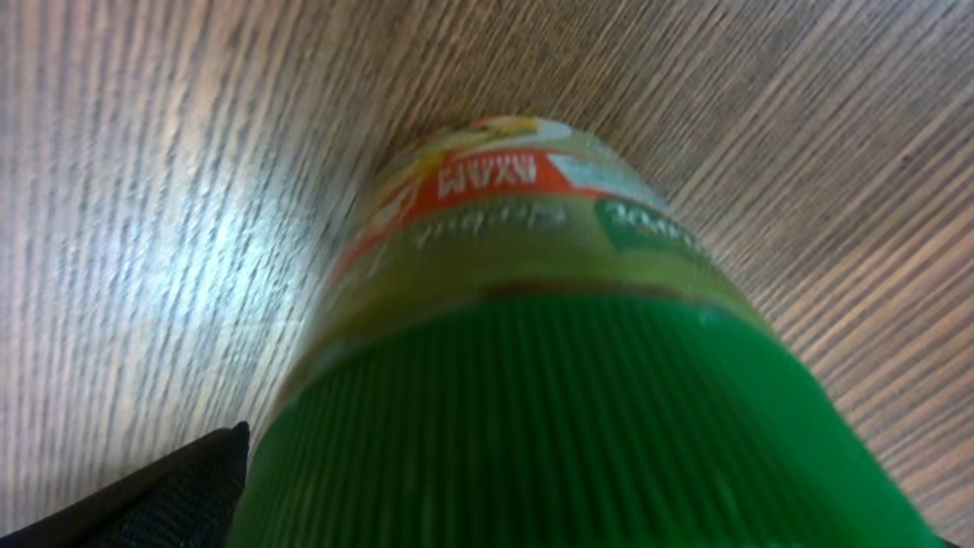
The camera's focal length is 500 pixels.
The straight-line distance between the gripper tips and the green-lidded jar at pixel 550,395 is 2.1 inches.
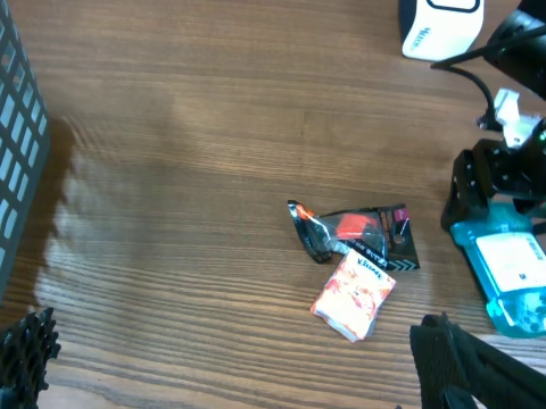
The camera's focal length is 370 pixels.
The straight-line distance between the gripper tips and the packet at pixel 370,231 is 12.7 inches.
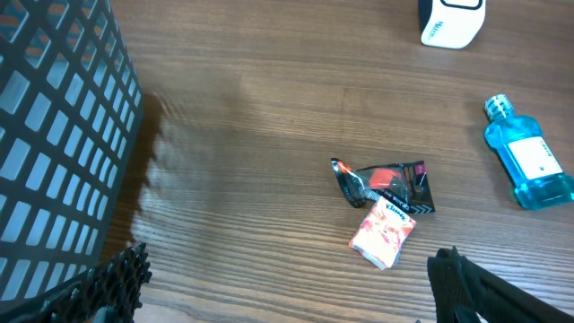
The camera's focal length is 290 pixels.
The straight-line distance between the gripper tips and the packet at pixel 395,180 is 12.7 inches.
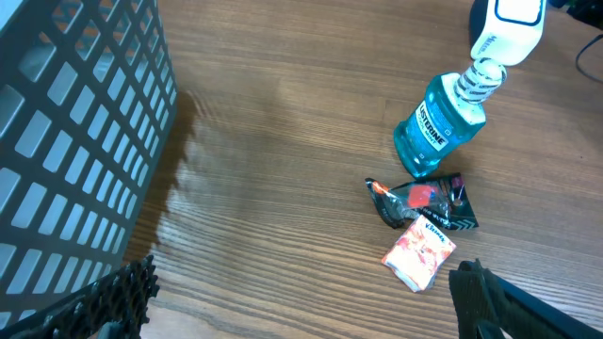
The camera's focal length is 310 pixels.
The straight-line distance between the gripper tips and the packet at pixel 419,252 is 11.4 inches.
